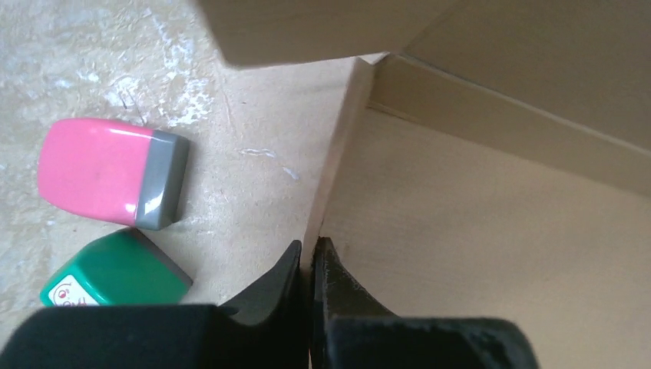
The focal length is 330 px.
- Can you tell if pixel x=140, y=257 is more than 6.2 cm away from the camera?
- Yes.
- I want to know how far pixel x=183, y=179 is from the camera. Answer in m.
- The depth is 0.160 m.
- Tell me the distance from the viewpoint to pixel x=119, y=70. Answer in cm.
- About 15.4 cm.
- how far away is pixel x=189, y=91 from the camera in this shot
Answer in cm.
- Depth: 16.0 cm.
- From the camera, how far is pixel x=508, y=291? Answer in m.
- Maybe 0.192 m.
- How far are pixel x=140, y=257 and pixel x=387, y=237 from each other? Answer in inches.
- It's about 4.7 in.
